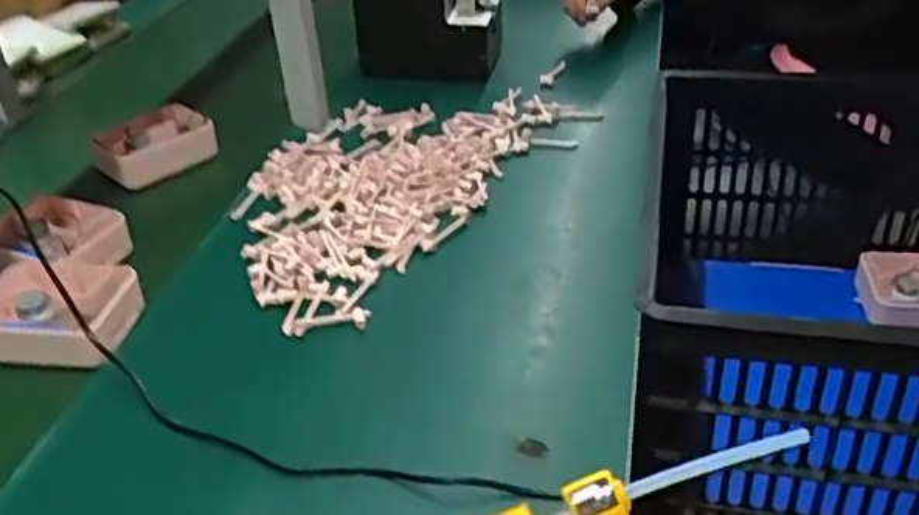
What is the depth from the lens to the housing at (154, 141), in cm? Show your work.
Opposite edges: (97, 168), (212, 119)
Physical size across the view ≈ 15.0 cm
Apparent size = √((212 - 97)² + (168 - 119)²) = 125 px
Focal length ≈ 870 px
Depth = focal length × physical size / apparent size = 870 × 15.0 / 125 = 104.4 cm
